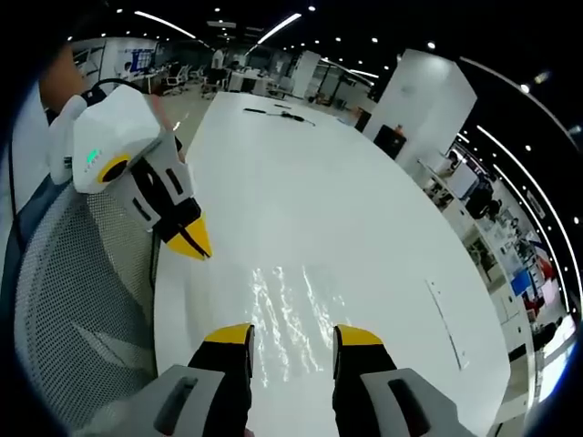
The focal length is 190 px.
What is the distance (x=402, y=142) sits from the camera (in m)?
1.79

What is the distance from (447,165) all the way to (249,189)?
2.38m

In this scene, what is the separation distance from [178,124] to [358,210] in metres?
2.69

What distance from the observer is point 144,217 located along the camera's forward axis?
0.441 ft

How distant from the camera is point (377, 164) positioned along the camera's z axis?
0.87 metres

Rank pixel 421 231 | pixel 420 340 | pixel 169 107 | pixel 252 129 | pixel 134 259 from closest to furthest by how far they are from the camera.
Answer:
pixel 134 259, pixel 420 340, pixel 421 231, pixel 252 129, pixel 169 107

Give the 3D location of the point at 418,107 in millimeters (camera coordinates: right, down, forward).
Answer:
(1460, -1449, 1507)

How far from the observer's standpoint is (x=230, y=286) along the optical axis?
0.829ft

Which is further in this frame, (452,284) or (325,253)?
(452,284)

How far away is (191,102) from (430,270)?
4238 millimetres

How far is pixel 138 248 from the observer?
0.716ft

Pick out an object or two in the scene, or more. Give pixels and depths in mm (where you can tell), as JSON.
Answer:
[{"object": "thin strip", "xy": [446, 323]}, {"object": "bag", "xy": [291, 309], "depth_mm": 259}, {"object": "white mesh chair", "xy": [82, 300]}]

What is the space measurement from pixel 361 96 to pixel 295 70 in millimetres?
1628

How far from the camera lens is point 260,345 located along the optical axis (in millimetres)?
211

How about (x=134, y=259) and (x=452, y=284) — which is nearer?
(x=134, y=259)

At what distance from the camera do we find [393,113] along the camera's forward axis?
1.78 metres

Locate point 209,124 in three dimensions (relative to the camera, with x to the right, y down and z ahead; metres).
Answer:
(-0.316, -0.416, 0.601)

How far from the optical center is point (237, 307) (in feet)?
0.78
